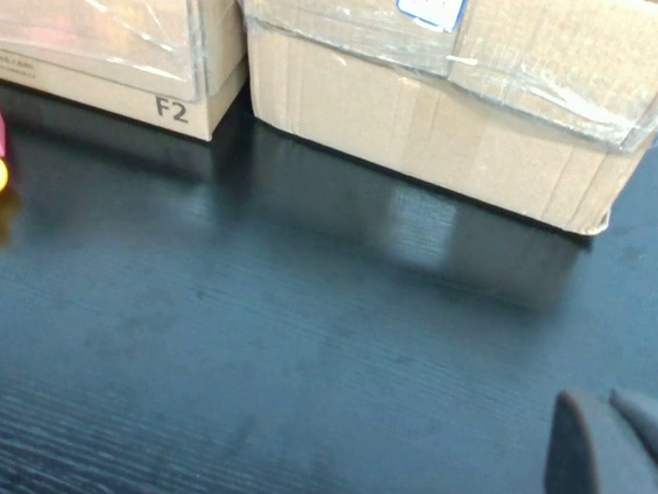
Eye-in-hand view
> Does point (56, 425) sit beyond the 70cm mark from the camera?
nope
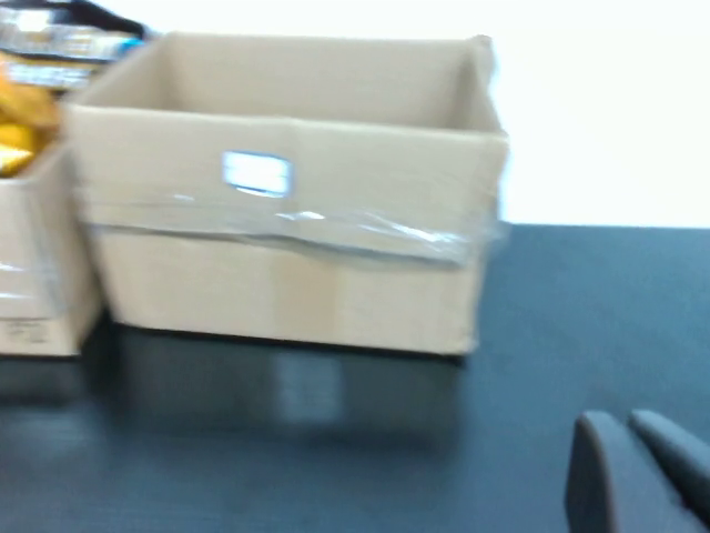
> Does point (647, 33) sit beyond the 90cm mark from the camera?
nope
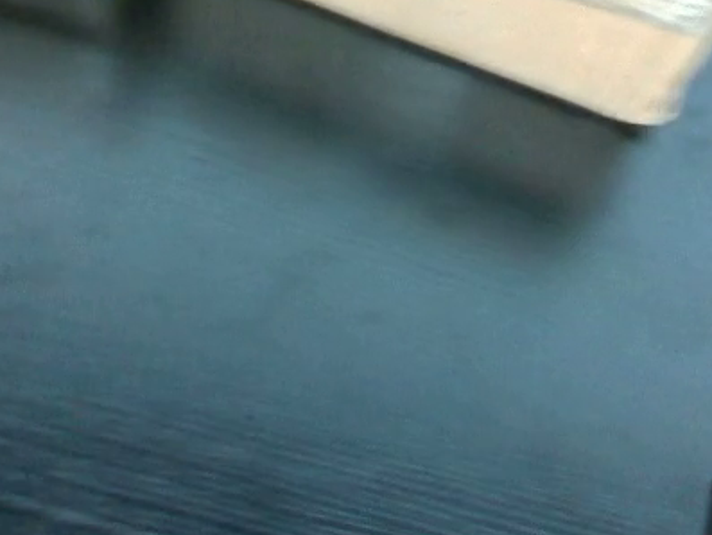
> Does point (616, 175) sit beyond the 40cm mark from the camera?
yep
